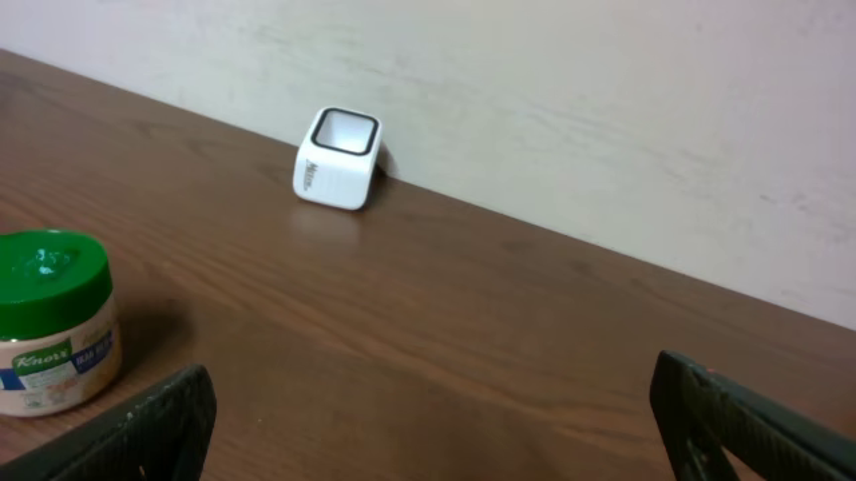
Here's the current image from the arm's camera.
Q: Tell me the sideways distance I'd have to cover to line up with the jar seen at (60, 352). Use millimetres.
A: Left 183 millimetres
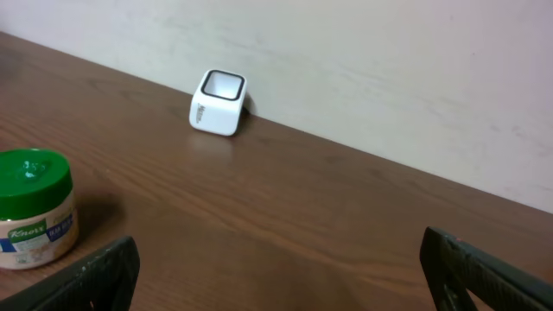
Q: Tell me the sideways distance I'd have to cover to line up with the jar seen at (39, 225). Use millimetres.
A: Left 183 millimetres
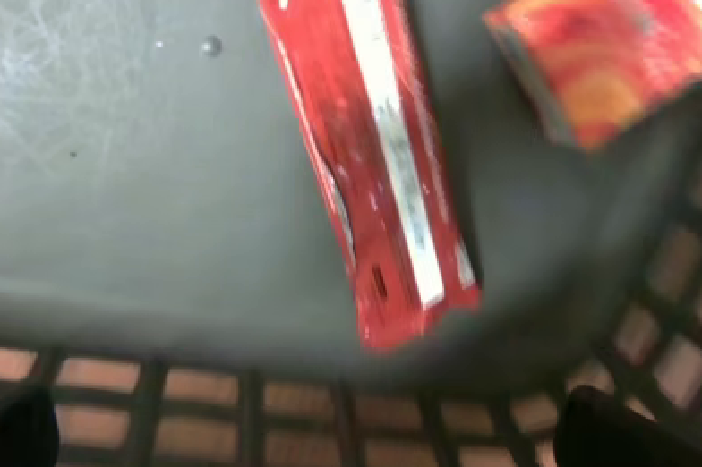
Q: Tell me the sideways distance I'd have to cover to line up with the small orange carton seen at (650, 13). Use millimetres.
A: Right 106 millimetres
